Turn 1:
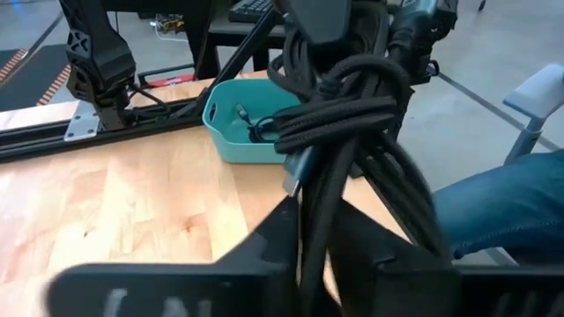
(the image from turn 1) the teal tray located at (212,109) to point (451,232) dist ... 57 cm
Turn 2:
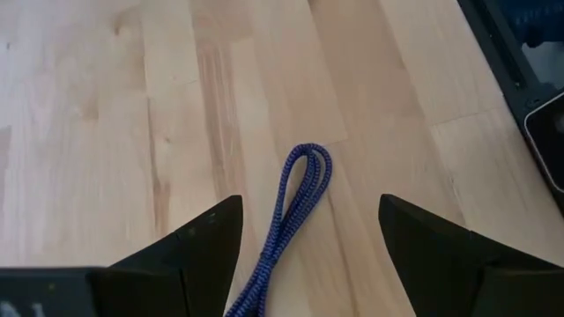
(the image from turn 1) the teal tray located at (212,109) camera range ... 45 cm
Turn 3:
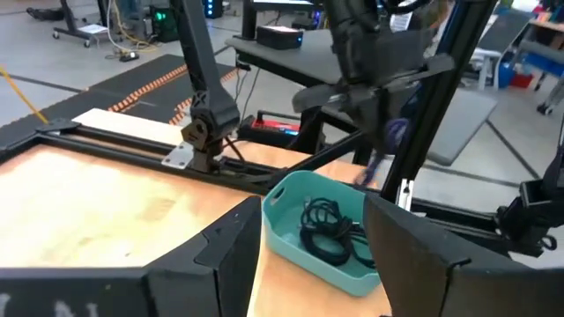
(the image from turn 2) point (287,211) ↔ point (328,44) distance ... 12 cm
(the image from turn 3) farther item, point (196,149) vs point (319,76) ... Point (319,76)
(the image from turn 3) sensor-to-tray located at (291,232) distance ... 48 cm
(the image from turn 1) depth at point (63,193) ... 41 cm
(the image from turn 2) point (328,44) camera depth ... 20 cm
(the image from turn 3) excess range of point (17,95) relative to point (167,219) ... 192 cm
